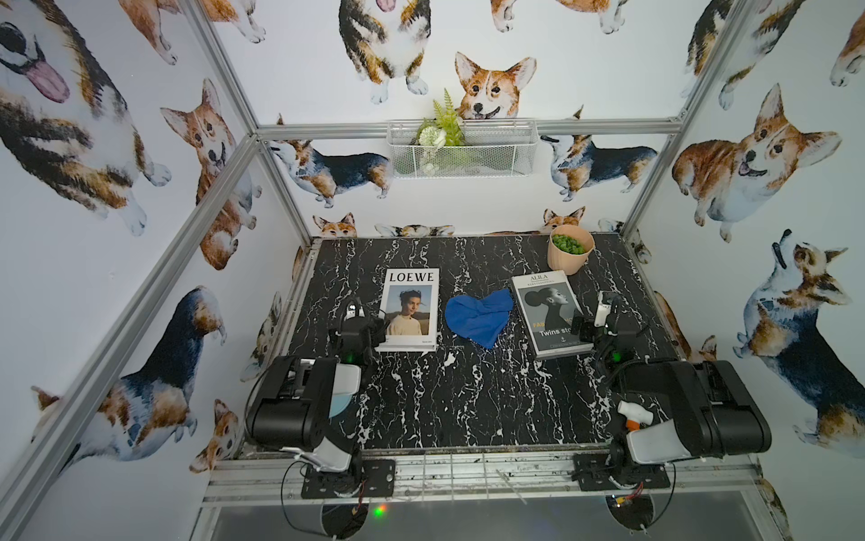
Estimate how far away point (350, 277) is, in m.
1.126
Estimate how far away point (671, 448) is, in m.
0.540
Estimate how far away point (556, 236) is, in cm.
109.0
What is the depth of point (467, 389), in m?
0.884
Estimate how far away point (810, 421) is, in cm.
64.3
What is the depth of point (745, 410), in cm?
46.0
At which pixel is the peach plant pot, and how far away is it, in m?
(570, 247), 1.057 m
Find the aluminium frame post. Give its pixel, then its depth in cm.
(679, 124), 93.6 cm
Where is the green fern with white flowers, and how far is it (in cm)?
(445, 130), 83.1 cm
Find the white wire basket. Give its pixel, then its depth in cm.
(509, 147), 85.6 cm
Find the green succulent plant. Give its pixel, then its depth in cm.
(568, 244), 106.2 cm
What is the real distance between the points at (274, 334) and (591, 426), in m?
0.938
